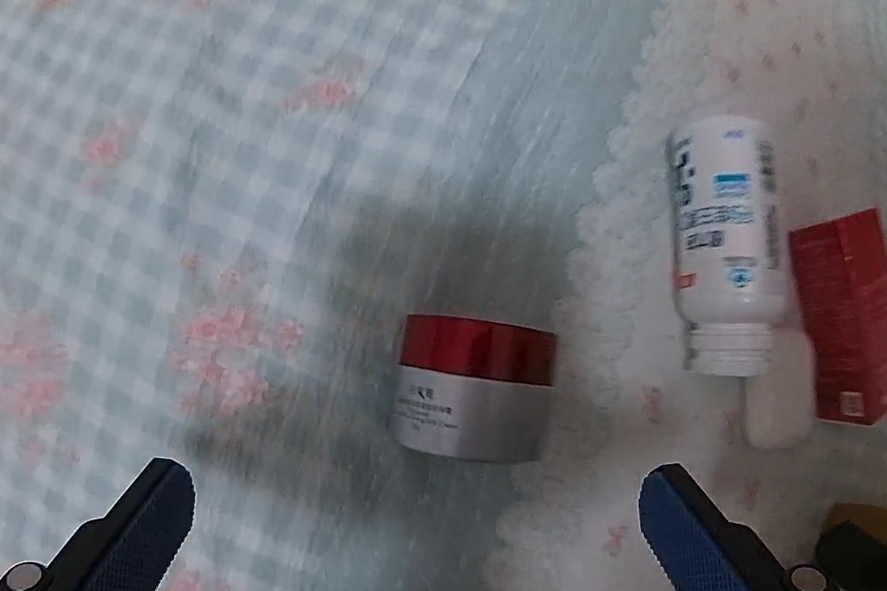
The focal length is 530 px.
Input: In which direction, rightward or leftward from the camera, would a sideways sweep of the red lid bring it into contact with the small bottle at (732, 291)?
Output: Rightward
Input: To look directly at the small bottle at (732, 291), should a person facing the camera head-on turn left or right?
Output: Left
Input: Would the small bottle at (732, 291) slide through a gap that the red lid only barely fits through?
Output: No
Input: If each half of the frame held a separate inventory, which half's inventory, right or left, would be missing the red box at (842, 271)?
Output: Left
